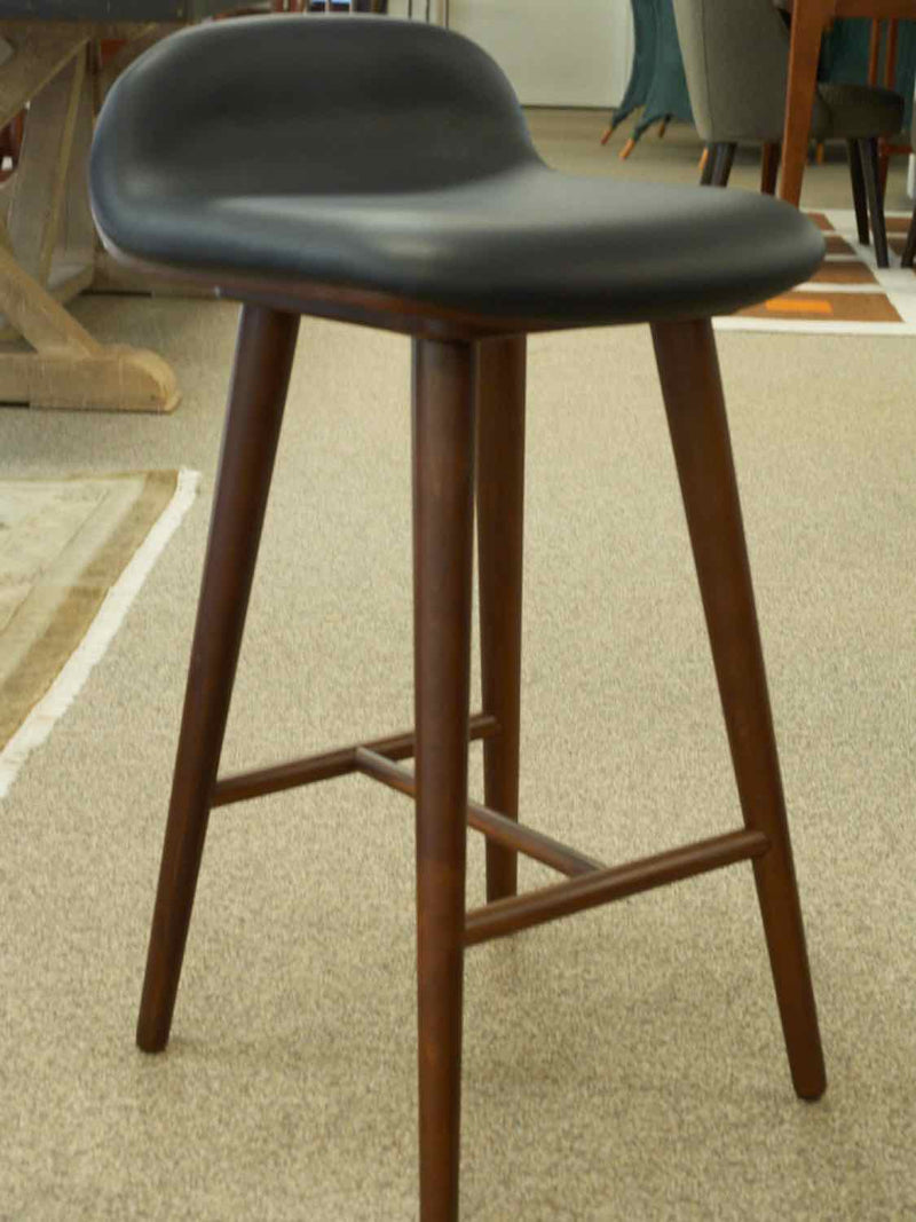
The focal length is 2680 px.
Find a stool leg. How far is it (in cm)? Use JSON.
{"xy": [737, 669], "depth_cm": 195.6}
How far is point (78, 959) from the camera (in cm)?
227.6
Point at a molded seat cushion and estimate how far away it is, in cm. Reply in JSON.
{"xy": [404, 183], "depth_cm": 199.9}
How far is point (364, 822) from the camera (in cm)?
254.7
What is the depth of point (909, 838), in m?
2.53
